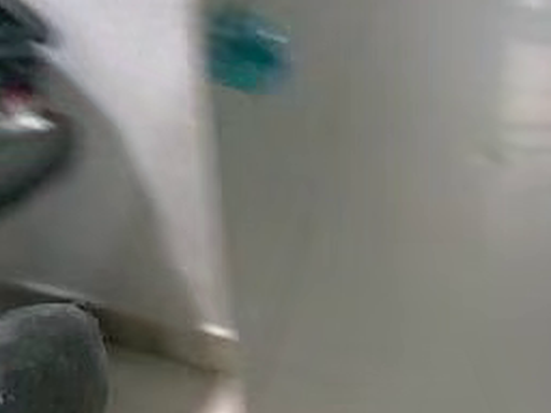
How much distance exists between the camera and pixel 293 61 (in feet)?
2.169

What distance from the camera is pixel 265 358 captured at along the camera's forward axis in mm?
806

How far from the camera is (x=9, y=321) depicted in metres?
0.093

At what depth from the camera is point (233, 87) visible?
69.5 cm

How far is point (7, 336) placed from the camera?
8.6 cm
